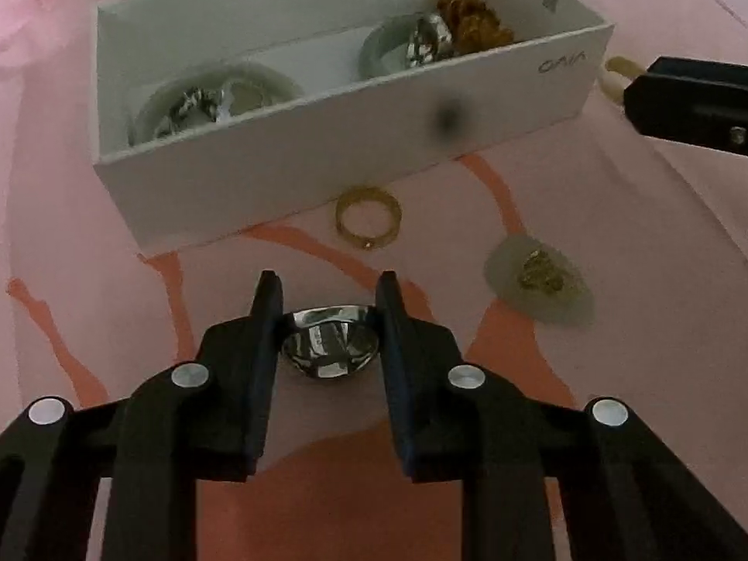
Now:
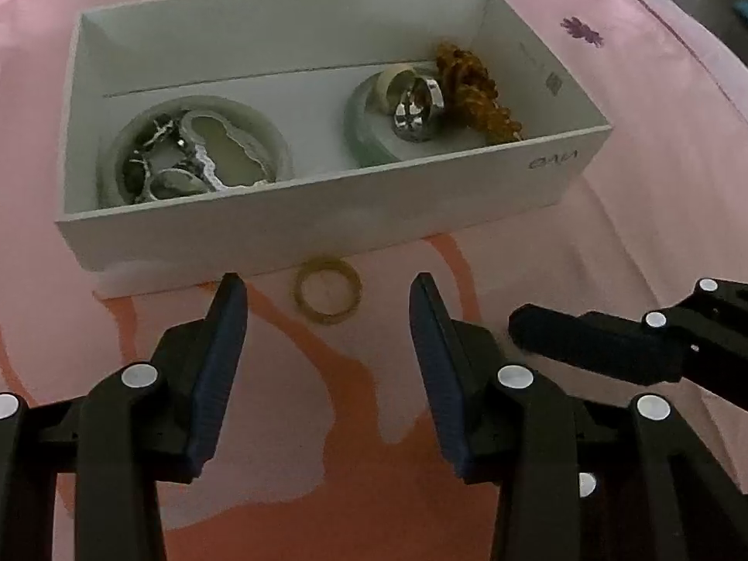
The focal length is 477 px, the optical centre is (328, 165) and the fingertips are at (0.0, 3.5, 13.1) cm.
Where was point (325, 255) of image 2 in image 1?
[361, 185]
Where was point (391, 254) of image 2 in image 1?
[424, 177]
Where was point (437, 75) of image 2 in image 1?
[439, 15]
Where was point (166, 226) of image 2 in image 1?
[202, 162]
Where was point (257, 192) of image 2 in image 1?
[285, 113]
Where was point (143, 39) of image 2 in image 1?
[159, 21]
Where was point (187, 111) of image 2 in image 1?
[210, 80]
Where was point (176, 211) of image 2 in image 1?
[212, 144]
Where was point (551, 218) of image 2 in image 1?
[575, 129]
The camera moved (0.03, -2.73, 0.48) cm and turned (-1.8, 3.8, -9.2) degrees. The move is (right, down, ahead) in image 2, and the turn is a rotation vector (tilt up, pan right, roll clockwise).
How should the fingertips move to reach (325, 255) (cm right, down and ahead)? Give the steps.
Same point in image 1: (361, 185)
Lens distortion: small
With the camera's turn undone = (361, 185) rotated by (1.8, -3.8, 9.2) degrees = (327, 173)
Shift in y = 173 - 255 = -82 px
Pixels from centre = 173 - 165 = 8 px
Depth = (focal length * move down - pixels from centre * move ahead) / shift = (477 * (-2.73) - 8 * 0.48) / (-82) = (-1302.21 - 3.84) / (-82) = -1306.05 / (-82) = 15.9 cm
Right of the camera = (x - centre x) * depth / focal length = (325 - 328) * 15.9 / 477 = -0.1 cm
Down from the camera = (y - centre y) * depth / focal length = (255 - 165) * 15.9 / 477 = 3.0 cm
From the fingertips = (right, down, depth) - fingertips = (-0.1, 3.0, 15.9) - (0.0, 3.5, 13.1) = (-0.1, -0.5, 2.8) cm
Is that point where the fingertips would close? no
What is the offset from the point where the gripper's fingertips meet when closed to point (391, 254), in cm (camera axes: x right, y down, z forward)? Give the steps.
Same point in image 1: (424, 177)
Lens distortion: small
With the camera's turn undone = (424, 177) rotated by (1.8, -3.8, 9.2) degrees = (390, 175)
Shift in y = 175 - 254 = -79 px
Pixels from centre = 175 - 165 = 10 px
Depth = (focal length * move down - pixels from centre * move ahead) / shift = (477 * (-2.73) - 10 * 0.48) / (-79) = (-1302.21 - 4.8) / (-79) = -1307.01 / (-79) = 16.5 cm
Right of the camera = (x - centre x) * depth / focal length = (391 - 328) * 16.5 / 477 = 2.2 cm
Down from the camera = (y - centre y) * depth / focal length = (254 - 165) * 16.5 / 477 = 3.1 cm
From the fingertips = (right, down, depth) - fingertips = (2.2, 3.1, 16.5) - (0.0, 3.5, 13.1) = (2.2, -0.4, 3.4) cm
Is that point where the fingertips would close? no
